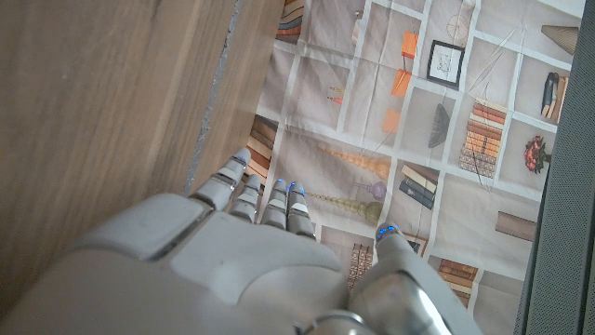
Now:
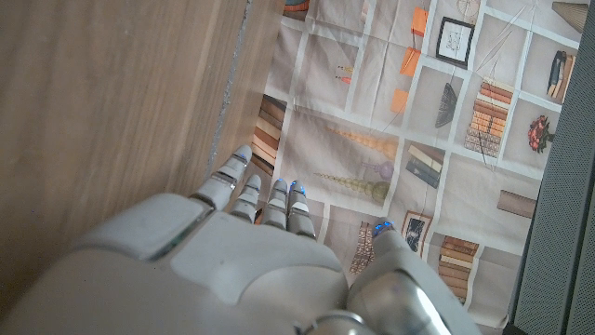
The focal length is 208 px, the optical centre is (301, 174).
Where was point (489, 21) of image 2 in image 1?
[479, 44]
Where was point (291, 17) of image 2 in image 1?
[283, 40]
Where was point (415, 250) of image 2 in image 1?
hidden
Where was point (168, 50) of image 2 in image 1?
[124, 87]
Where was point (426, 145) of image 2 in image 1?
[419, 165]
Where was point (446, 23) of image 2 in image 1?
[436, 46]
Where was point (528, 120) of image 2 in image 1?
[523, 140]
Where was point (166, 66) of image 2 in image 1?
[123, 103]
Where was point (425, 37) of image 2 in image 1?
[415, 59]
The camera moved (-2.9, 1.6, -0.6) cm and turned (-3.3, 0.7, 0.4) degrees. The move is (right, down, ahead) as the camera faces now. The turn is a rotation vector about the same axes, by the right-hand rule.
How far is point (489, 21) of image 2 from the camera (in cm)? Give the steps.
Match in image 1: (479, 44)
Lens distortion: small, but non-square pixels can throw off triangulation
Estimated depth ~ 55.3 cm
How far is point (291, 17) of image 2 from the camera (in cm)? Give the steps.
Match in image 1: (283, 40)
Lens distortion: small, but non-square pixels can throw off triangulation
Estimated depth ~ 52.3 cm
